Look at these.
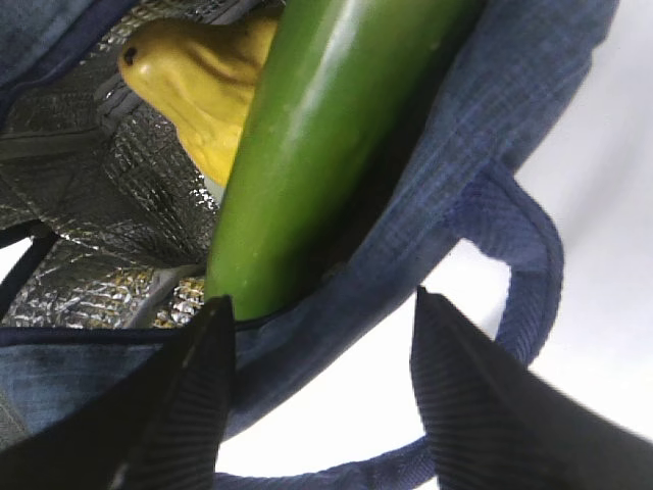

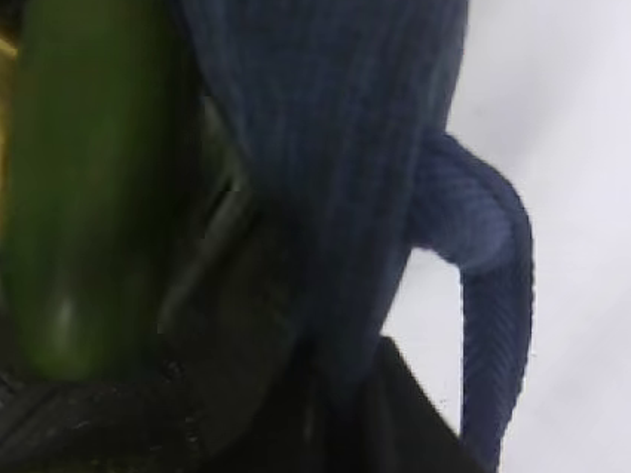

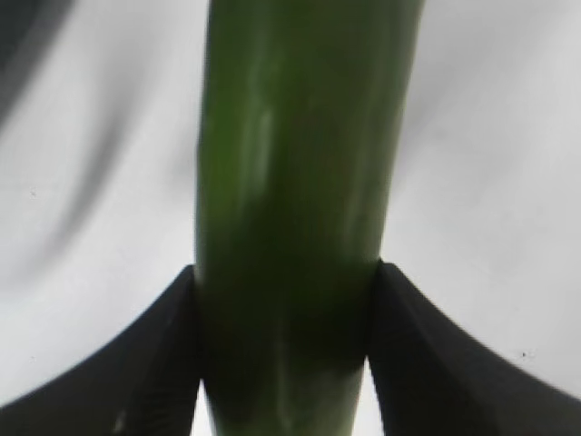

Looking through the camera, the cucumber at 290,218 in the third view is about 9 centimeters away.
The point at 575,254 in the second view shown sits 33 centimeters from the camera.
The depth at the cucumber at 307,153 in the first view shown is 13 centimeters.
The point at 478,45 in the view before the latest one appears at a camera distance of 31 centimeters.
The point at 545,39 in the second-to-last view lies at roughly 31 centimeters from the camera.
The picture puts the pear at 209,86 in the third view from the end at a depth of 15 centimeters.
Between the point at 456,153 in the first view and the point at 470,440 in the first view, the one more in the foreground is the point at 470,440 in the first view.
